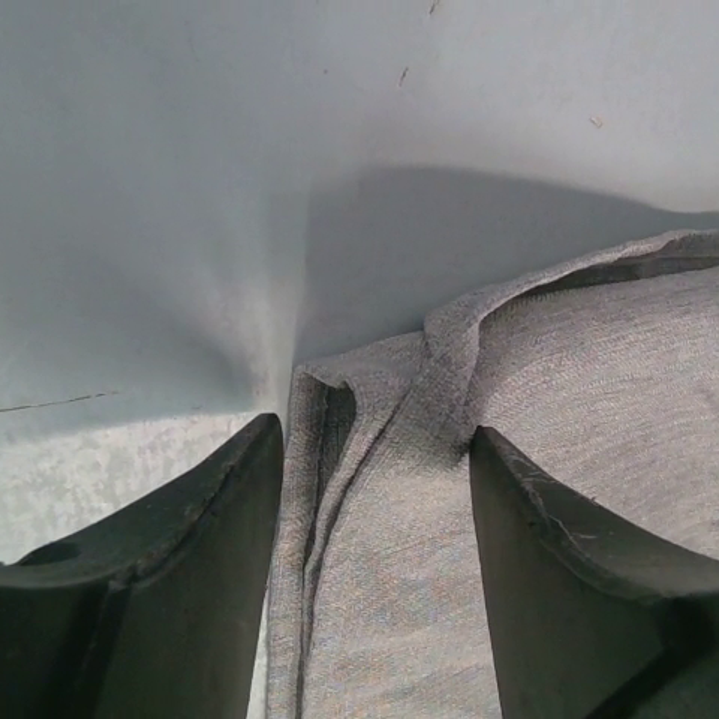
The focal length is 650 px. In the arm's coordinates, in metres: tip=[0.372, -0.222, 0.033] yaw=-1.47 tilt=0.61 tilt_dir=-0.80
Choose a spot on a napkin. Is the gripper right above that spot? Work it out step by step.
Napkin: at (671, 375)
Going straight down, the gripper lands at: (369, 433)
Offset right in the image ≈ 0.111 m
Offset up in the image ≈ -0.017 m, ignoring height (the point only appears above the landing spot because of the viewpoint)
Image right, in the arm's axes = (cos(yaw), sin(yaw)) = (cos(-1.47), sin(-1.47)) = (0.101, -0.995)
Image up, in the arm's axes = (-sin(yaw), cos(yaw)) = (0.995, 0.101)
Move = offset right × image right + offset up × image up = 0.111 × (0.101, -0.995) + (-0.017) × (0.995, 0.101) = (-0.006, -0.112) m
New position = tip + move = (0.372, -0.222) + (-0.006, -0.112) = (0.366, -0.334) m
Distance to move = √((-0.006)² + (-0.112)²) = 0.112 m
Lined up (within 0.02 m)? 0.112 ≥ 0.02, so no
